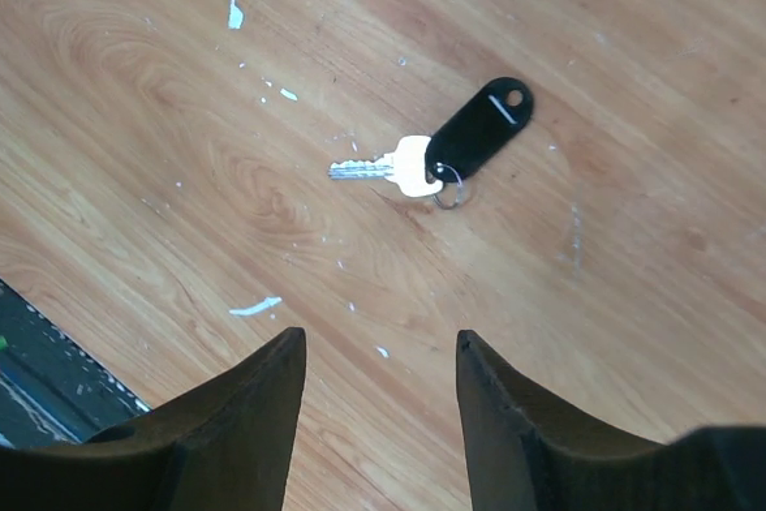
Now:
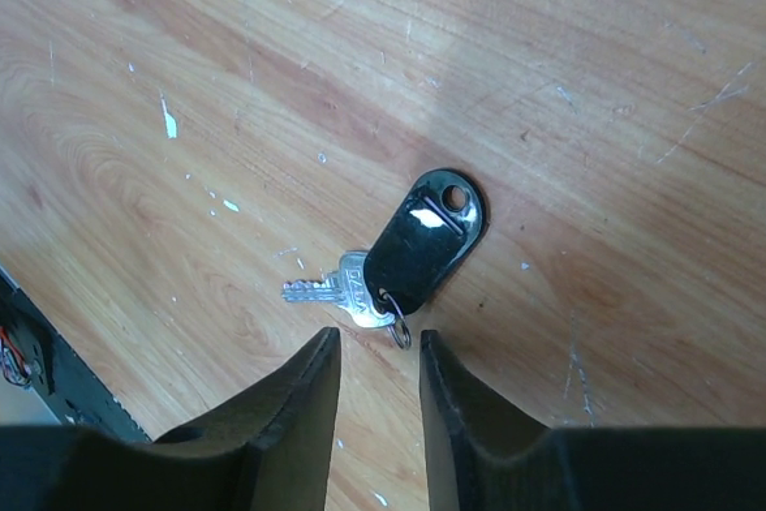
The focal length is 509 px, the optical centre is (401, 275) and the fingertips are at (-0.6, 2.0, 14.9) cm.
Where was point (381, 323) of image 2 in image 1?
[427, 192]
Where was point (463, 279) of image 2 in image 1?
[503, 157]
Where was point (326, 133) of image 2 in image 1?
[411, 42]
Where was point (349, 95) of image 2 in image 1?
[440, 17]
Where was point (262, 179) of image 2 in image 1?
[333, 73]
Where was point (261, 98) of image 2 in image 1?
[353, 8]
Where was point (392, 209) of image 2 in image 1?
[459, 104]
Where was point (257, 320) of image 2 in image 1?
[287, 199]
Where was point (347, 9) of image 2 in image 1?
out of view
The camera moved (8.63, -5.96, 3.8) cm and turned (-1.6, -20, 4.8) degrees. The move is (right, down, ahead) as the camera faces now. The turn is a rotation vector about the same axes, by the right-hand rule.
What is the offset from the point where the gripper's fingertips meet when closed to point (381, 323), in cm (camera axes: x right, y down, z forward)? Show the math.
In image 1: (427, 192)
Lens distortion: small
With the camera's turn undone = (427, 192) rotated by (1.6, 20, -4.8) degrees = (608, 160)
Disparity in x = 608 - 381 = 227 px
Pixels from centre = 608 - 401 = 207 px
Depth = (focal length · move right - pixels from centre · move ahead) / disparity = (509 · 8.63 - 207 · 3.8) / 227 = (4392.67 - 786.6) / 227 = 3606.07 / 227 = 15.9 cm
Right of the camera = (x - centre x) · depth / focal length = (381 - 401) · 15.9 / 509 = -0.6 cm
Down from the camera = (y - centre y) · depth / focal length = (323 - 275) · 15.9 / 509 = 1.5 cm
From the fingertips = (right, down, depth) - fingertips = (-0.6, 1.5, 15.9) - (-0.6, 2.0, 14.9) = (0.0, -0.5, 1.0) cm
Would closing now pinch that exact spot? maybe
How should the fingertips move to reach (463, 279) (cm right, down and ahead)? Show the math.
In image 1: (503, 157)
Lens distortion: small
With the camera's turn undone = (503, 157) rotated by (1.6, 20, -4.8) degrees = (699, 106)
Disparity in x = 699 - 463 = 236 px
Pixels from centre = 699 - 401 = 298 px
Depth = (focal length · move right - pixels from centre · move ahead) / disparity = (509 · 8.63 - 298 · 3.8) / 236 = (4392.67 - 1132.4) / 236 = 3260.27 / 236 = 13.8 cm
Right of the camera = (x - centre x) · depth / focal length = (463 - 401) · 13.8 / 509 = 1.7 cm
Down from the camera = (y - centre y) · depth / focal length = (279 - 275) · 13.8 / 509 = 0.1 cm
From the fingertips = (right, down, depth) - fingertips = (1.7, 0.1, 13.8) - (-0.6, 2.0, 14.9) = (2.3, -1.9, -1.1) cm
Would closing now pinch that exact spot? no
